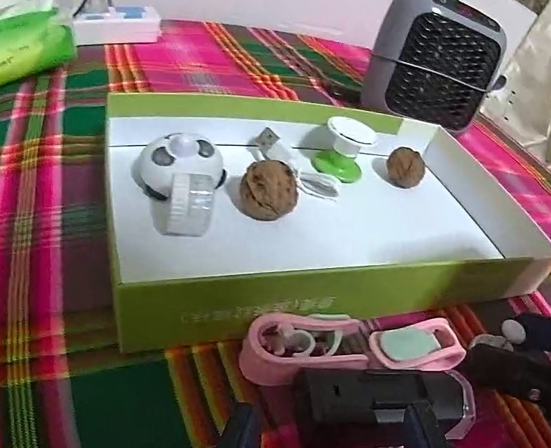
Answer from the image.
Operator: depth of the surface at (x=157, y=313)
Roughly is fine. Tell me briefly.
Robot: From where the picture was taken, the surface at (x=157, y=313) is about 5 inches away.
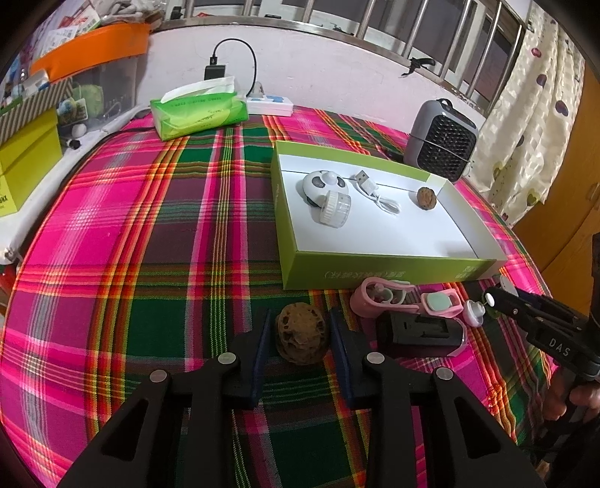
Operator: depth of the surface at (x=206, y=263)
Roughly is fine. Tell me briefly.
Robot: From where the picture was taken, the surface at (x=206, y=263) is about 6 inches away.
